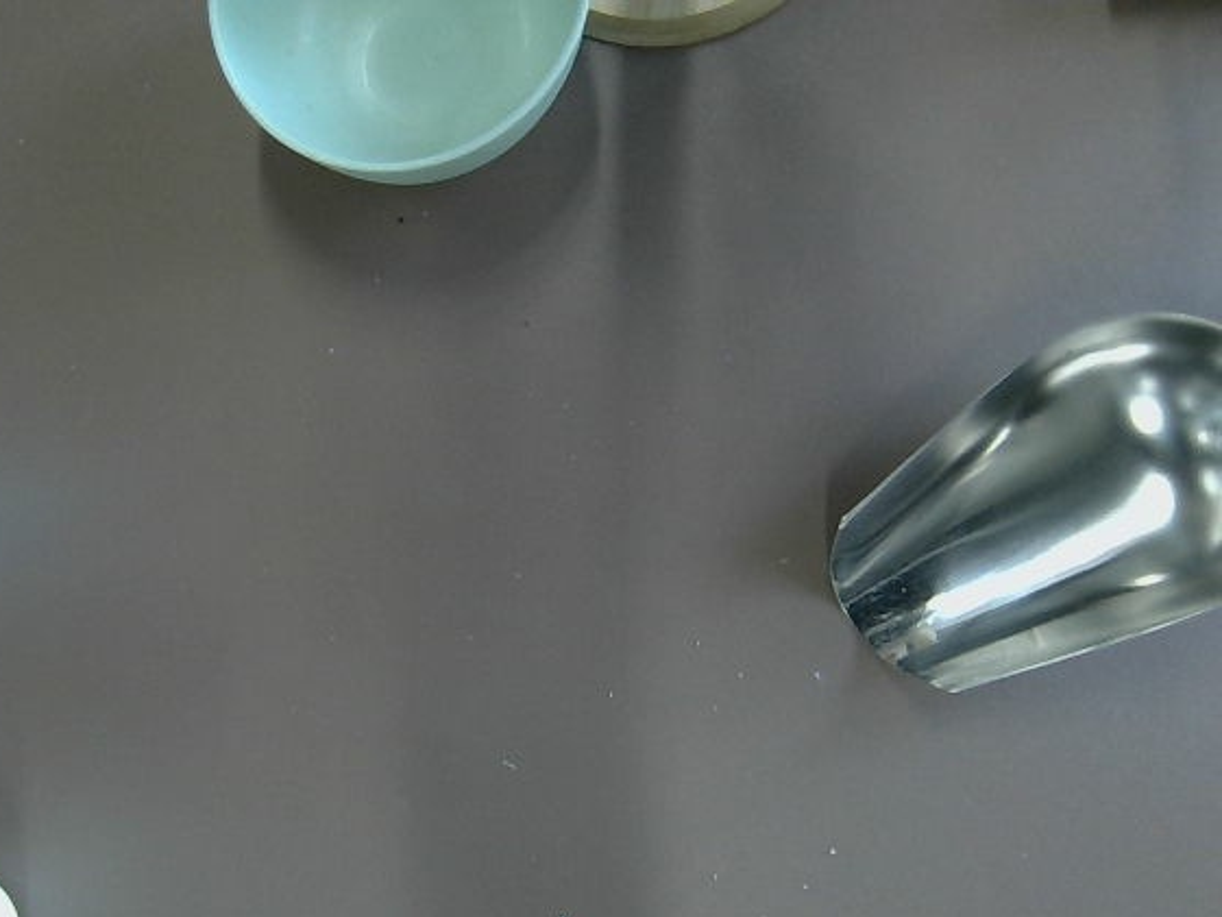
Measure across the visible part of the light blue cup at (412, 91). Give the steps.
Physical span ≈ 11.2 cm
Endpoints: (236, 91), (556, 91)
Apparent span = 556 - 236 = 320 px
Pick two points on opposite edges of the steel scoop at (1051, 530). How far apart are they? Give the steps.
Physical span ≈ 9.3 cm
Endpoints: (1002, 381), (1091, 648)
Apparent span = sqrt((1091 - 1002)^2 + (648 - 381)^2) = 281 px
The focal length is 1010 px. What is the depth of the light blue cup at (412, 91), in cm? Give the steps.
Depth = focal length * physical span / apparent span = 1010 * 11.2 / 320 = 35.4 cm
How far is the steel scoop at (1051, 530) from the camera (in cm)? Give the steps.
Depth = focal length * physical span / apparent span = 1010 * 9.3 / 281 = 33.4 cm
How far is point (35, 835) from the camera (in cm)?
40.6
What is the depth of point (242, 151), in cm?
40.7
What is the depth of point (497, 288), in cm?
38.9
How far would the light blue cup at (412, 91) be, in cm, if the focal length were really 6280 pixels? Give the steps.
Depth = focal length * physical span / apparent span = 6280 * 11.2 / 320 = 219.8 cm
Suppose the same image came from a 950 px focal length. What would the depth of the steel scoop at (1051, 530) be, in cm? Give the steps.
Depth = focal length * physical span / apparent span = 950 * 9.3 / 281 = 31.4 cm
